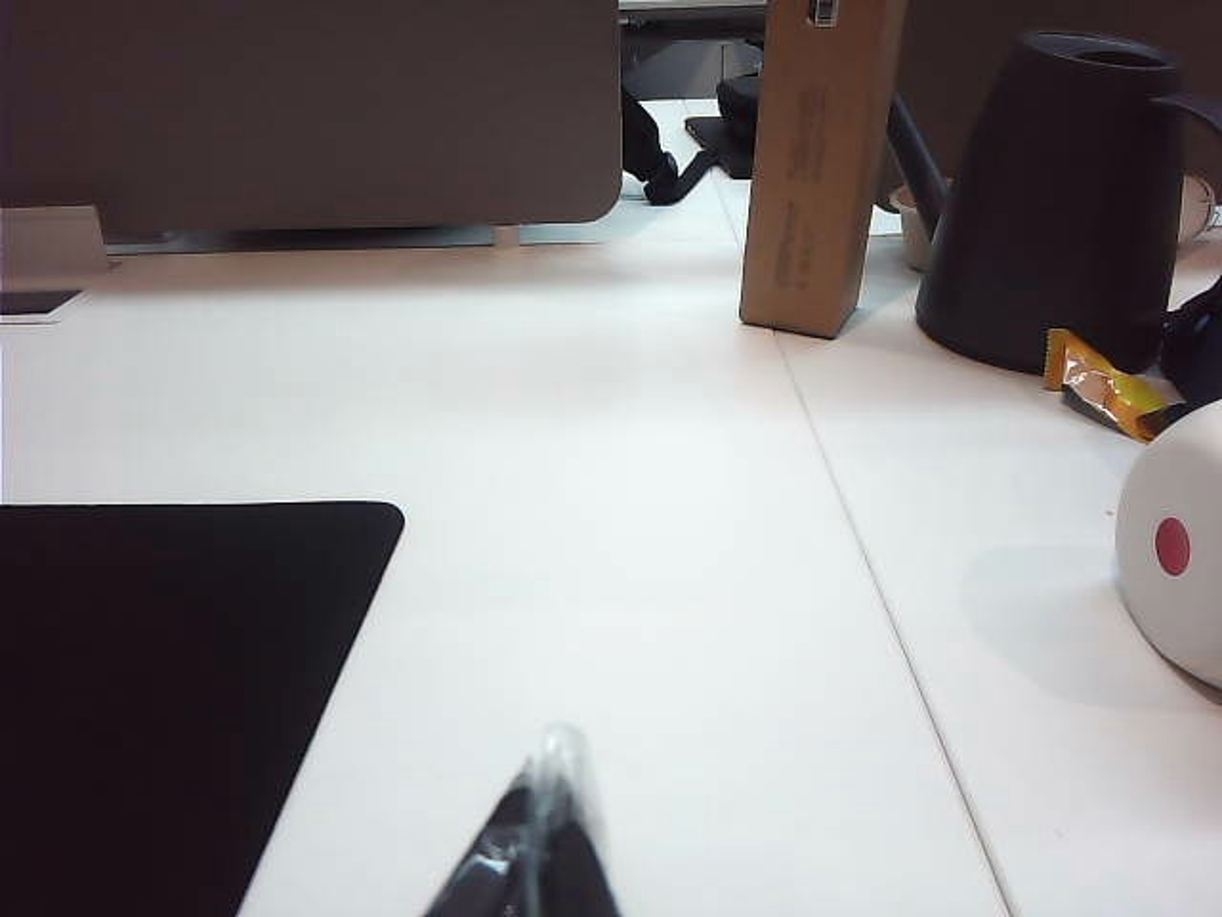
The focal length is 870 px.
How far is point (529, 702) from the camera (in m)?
0.298
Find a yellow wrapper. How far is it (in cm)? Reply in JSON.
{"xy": [1121, 400], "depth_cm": 45.5}
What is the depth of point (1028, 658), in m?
0.311
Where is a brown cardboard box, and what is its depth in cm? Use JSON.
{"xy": [829, 75], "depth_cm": 49.2}
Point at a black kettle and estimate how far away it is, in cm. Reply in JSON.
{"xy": [1054, 228], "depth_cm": 48.0}
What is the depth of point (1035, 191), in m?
0.481
